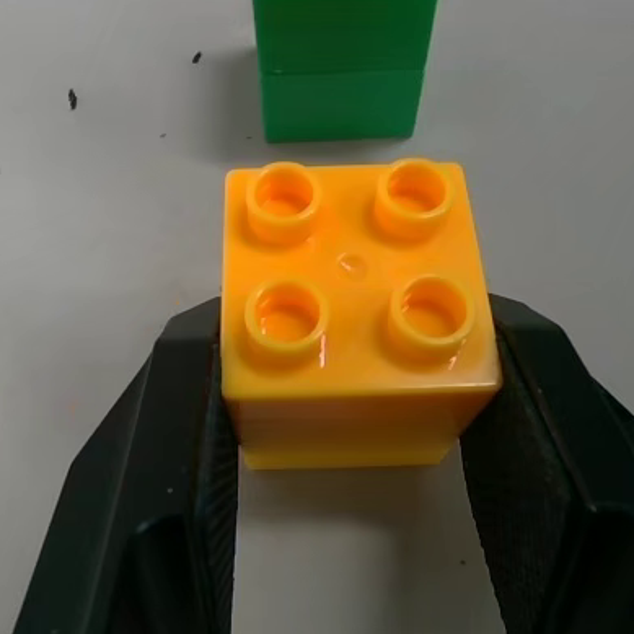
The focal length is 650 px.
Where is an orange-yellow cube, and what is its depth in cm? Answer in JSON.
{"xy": [361, 347], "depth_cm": 7.5}
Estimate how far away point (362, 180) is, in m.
0.09
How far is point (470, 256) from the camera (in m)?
0.08
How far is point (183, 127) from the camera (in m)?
0.14
